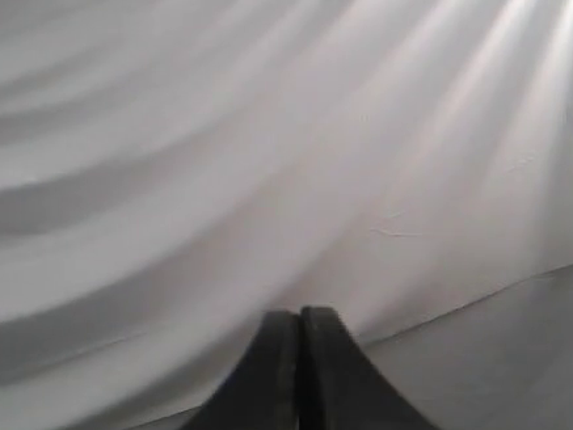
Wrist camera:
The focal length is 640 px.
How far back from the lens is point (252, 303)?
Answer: About 135 cm.
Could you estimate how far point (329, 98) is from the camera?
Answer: About 129 cm.
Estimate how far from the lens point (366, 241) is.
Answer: About 134 cm.
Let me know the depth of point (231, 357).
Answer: About 138 cm.
